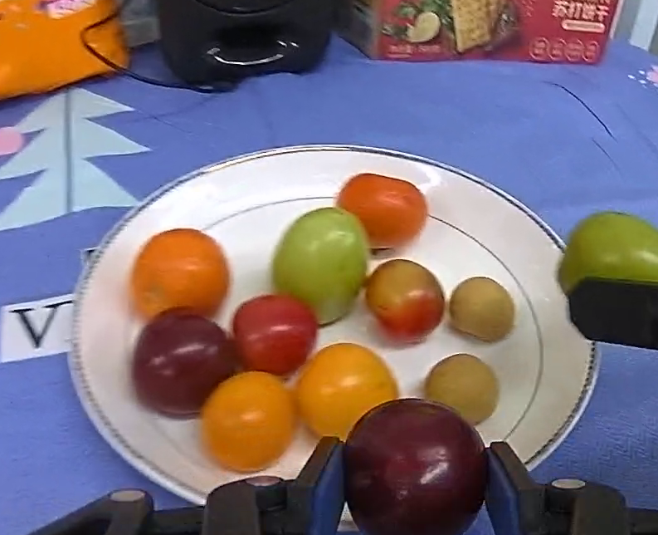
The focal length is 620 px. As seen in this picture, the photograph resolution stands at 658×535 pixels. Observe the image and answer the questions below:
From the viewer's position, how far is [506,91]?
0.413 m

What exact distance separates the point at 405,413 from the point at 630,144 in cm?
33.6

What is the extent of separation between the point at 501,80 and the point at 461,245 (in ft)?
0.665

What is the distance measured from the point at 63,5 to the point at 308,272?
28.6cm

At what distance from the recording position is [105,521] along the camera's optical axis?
0.087m

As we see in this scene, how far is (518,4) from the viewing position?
0.436 m

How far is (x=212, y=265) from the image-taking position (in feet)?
0.745

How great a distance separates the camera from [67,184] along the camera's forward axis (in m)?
0.314

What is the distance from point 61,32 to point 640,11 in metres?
0.587

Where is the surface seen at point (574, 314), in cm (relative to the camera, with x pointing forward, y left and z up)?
(16.4, -6.9, -1.3)

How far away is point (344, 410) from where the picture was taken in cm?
18.8

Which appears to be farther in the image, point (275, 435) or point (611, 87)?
point (611, 87)

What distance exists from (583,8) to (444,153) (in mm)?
232

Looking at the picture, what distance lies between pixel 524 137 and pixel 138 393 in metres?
0.285

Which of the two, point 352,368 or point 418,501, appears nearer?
point 418,501

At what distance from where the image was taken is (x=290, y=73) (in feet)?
1.379

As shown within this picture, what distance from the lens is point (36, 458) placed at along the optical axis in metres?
0.190

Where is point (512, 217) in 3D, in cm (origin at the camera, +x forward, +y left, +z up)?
(27.0, -8.2, 2.3)

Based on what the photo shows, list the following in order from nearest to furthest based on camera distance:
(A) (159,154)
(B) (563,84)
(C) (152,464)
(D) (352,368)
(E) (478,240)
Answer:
(C) (152,464) < (D) (352,368) < (E) (478,240) < (A) (159,154) < (B) (563,84)

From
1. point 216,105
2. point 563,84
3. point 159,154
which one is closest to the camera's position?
point 159,154

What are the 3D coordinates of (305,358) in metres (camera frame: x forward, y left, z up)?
(0.214, 0.008, -0.031)

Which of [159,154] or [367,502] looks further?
[159,154]

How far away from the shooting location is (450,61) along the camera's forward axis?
444 millimetres
